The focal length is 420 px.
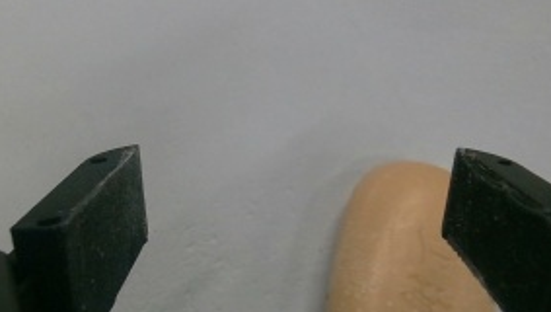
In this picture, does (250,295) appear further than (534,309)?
Yes

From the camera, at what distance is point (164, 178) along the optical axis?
0.171 metres

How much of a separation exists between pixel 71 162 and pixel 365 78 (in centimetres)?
13.6

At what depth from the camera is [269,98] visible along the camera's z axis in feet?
0.633

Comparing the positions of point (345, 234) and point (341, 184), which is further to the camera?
point (341, 184)

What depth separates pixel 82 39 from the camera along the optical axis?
0.195 m

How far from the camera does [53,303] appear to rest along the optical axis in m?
0.070

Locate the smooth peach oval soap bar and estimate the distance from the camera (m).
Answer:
(409, 291), 0.138 m

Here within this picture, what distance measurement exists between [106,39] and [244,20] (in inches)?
2.59

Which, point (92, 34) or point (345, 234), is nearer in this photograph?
point (345, 234)

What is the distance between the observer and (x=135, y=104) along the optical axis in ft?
0.603

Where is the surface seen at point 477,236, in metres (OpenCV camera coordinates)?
(0.044, 0.018, 0.092)

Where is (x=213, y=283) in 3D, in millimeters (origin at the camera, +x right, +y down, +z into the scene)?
(-23, 48, 155)

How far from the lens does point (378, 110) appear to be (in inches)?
7.76

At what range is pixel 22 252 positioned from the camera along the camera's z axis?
6.8 cm

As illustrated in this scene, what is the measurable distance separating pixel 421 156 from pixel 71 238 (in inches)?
6.15

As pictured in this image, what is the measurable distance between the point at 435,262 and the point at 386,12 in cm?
13.6

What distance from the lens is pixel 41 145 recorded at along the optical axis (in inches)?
6.72
